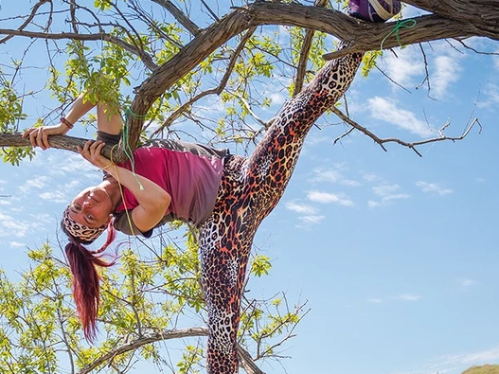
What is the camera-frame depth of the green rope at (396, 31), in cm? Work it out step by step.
Edges: (380, 44), (415, 18)
Actual size across the view ≈ 22.4 cm
Apparent size = √((415 − 380)² + (44 − 18)²) = 44 px
Focal length ≈ 580 px
Depth = focal length × actual size / apparent size = 580 × 22.4 / 44 = 295.3 cm
